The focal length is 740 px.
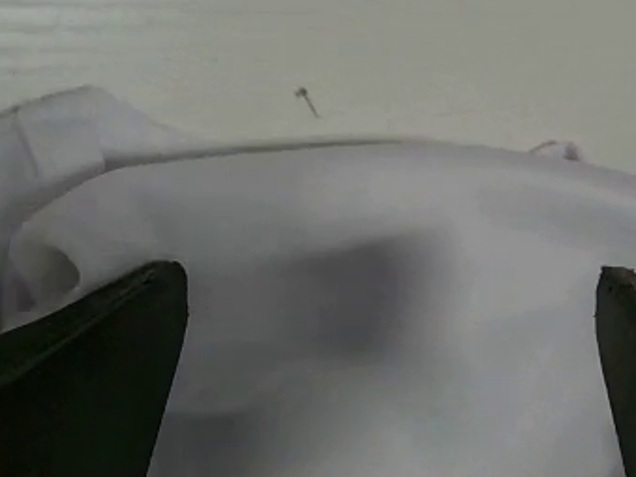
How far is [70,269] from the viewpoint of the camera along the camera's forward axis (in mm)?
172

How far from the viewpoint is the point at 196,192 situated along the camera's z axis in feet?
0.587

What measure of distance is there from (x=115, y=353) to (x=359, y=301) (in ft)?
0.330

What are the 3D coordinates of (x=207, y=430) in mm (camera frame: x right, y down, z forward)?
(-29, 51, 202)

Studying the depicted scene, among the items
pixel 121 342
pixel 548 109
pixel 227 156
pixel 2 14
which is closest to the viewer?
pixel 121 342

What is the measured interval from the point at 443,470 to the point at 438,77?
134 mm

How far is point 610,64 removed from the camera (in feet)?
0.917

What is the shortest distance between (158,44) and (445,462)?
16.8 centimetres

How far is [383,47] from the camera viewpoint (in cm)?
21.3

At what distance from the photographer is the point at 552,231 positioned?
0.813 feet

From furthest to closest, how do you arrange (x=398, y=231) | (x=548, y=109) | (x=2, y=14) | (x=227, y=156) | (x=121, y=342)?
1. (x=548, y=109)
2. (x=398, y=231)
3. (x=227, y=156)
4. (x=2, y=14)
5. (x=121, y=342)

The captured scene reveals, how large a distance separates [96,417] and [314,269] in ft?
0.300

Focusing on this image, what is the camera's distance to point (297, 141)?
0.668 feet

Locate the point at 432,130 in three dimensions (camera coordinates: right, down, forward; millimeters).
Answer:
(37, -35, 232)

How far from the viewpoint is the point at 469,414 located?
9.99 inches

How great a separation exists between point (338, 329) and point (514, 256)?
68 millimetres

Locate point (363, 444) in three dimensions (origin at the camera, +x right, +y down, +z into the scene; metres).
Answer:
(0.015, 0.064, 0.234)

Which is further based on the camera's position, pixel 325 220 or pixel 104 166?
pixel 325 220

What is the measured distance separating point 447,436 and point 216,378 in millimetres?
94

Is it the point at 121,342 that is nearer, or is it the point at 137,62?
the point at 121,342

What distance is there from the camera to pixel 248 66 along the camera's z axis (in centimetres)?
19.0

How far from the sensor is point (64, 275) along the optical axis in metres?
0.172

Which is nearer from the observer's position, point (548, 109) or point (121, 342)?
point (121, 342)
